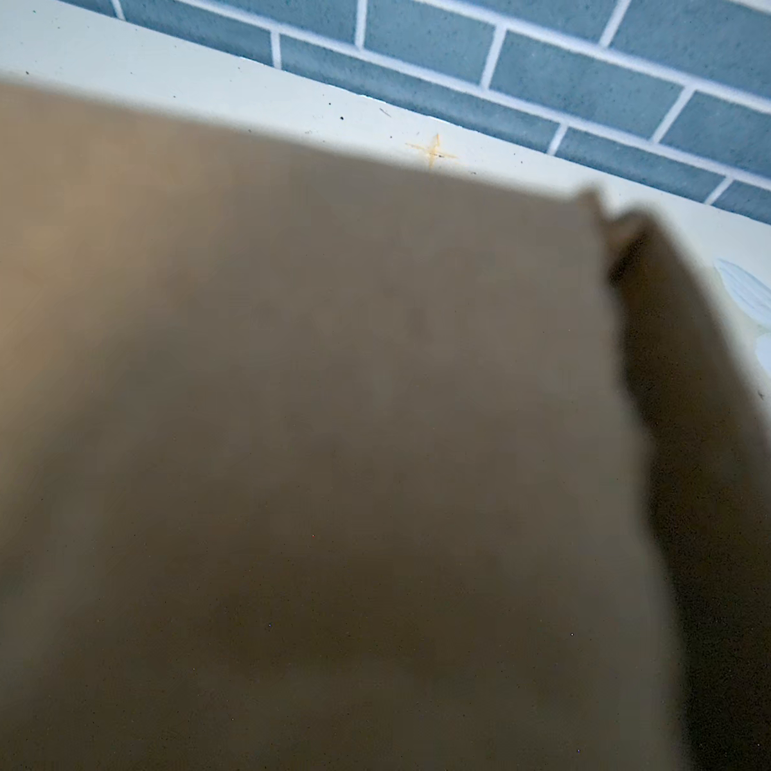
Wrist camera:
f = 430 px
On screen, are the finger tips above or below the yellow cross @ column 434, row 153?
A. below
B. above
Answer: A
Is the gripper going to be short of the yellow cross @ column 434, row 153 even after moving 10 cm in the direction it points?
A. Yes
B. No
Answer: A
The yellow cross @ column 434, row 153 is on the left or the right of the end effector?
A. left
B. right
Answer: B
